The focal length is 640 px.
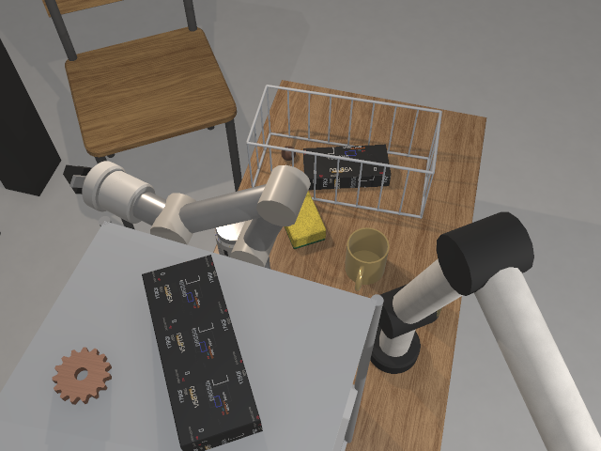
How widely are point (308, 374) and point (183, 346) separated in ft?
0.399

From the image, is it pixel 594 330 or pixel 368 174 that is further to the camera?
pixel 594 330

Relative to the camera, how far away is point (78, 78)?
1899 millimetres

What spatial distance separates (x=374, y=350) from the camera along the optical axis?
1.142m

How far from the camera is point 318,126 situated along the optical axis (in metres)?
1.487

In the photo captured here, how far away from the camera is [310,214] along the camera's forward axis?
1.302 metres

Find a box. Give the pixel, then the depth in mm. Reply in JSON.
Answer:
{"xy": [347, 167], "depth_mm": 1366}

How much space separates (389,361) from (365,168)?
43.2 cm

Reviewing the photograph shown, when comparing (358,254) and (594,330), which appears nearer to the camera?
(358,254)

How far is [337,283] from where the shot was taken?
4.126ft

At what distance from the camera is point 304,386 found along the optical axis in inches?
23.74

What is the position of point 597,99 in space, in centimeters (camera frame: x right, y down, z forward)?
(115.6, -49.1, 247.2)

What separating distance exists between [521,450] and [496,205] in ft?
2.710

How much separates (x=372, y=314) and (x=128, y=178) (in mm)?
541

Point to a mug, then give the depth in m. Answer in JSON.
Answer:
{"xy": [367, 251], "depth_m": 1.293}

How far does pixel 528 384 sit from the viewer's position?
26.49 inches

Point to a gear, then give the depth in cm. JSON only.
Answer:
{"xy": [86, 384], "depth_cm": 59.6}

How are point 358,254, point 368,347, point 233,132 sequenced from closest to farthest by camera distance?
point 368,347, point 358,254, point 233,132

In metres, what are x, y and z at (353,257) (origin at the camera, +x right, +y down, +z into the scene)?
(0.100, 0.061, 1.193)

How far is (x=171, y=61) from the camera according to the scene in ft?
6.354
